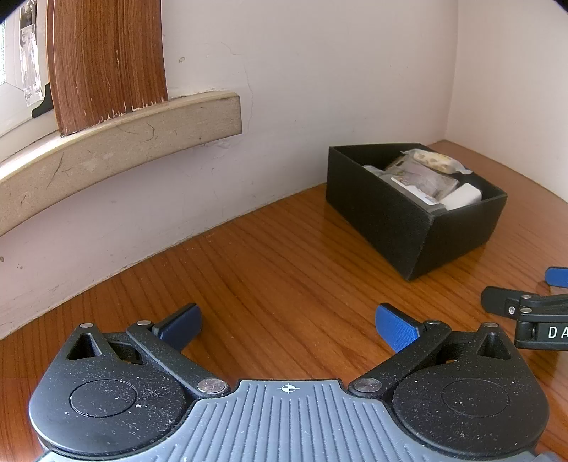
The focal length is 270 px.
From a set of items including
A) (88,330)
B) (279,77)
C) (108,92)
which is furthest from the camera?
(279,77)

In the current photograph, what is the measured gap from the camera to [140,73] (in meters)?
0.118

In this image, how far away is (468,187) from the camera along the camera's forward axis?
0.632 ft

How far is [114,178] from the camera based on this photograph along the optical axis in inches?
6.04

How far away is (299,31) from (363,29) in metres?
0.098

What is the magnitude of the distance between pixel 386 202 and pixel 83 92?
210 mm

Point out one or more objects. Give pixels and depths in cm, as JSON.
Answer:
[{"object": "box", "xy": [408, 227], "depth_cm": 16.7}, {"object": "pale ledge", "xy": [117, 142], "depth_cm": 11.5}]

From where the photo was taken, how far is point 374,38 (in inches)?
9.18

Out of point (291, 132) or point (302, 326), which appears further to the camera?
point (291, 132)

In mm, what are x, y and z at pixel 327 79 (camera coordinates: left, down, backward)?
(-42, -163, -228)

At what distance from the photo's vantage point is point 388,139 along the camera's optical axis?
35.1 cm

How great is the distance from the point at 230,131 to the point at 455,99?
58.0 centimetres

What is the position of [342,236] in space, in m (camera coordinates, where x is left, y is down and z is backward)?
(-0.048, -0.006, -0.224)

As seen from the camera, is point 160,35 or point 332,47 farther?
point 332,47

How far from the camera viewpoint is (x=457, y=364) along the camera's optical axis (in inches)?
2.39

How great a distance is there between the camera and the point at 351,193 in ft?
0.729

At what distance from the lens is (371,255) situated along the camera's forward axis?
0.677 feet

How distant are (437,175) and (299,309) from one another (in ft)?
0.578
